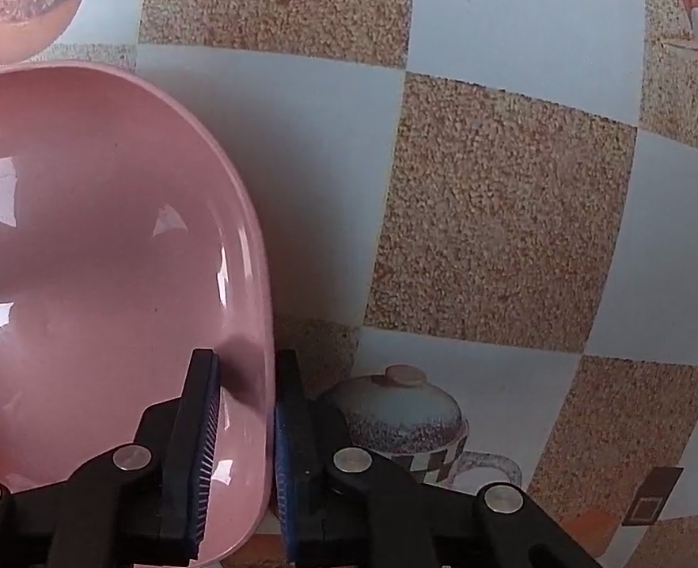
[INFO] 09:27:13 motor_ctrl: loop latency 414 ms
At what distance from the camera does the table located at (501, 15) appear? Measure in cm. About 7.4 cm.
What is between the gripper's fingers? The rim of a pink bowl is between the gripper's two fingers.
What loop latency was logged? The logged loop latency was 414 ms.
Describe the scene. A black gripper has its fingers on either side of the rim of a glossy pink bowl. The surface underneath has a checkered pattern of pale and speckled brown squares. Some of the squares have printed pictures, including a lidded cup with a handle.
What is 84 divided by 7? 84 divided by 7 is 12.
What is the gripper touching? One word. Bowl
What is the Euclidean distance between the point at (312, 400) and the table located at (501, 15)? Measure in cm. Somewhere around 7.9 cm.
